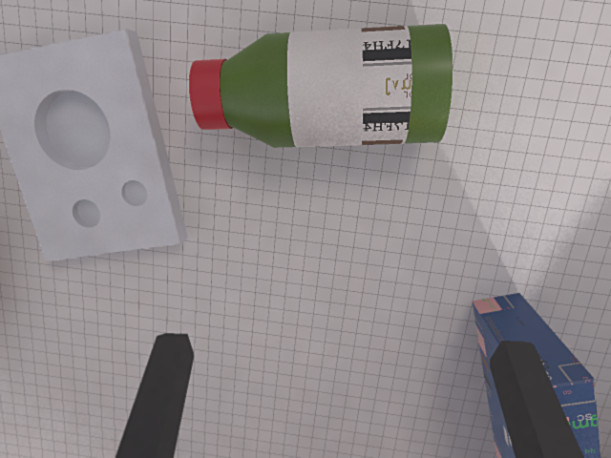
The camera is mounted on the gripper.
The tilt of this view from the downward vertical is 18 degrees.
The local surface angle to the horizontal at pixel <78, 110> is 0 degrees.
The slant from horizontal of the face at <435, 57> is 24 degrees.
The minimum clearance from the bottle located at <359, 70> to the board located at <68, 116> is 3.1 cm.
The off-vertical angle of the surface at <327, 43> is 44 degrees.
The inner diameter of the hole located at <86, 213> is 1.5 cm.
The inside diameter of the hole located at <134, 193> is 1.4 cm.
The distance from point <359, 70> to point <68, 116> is 15.6 cm.
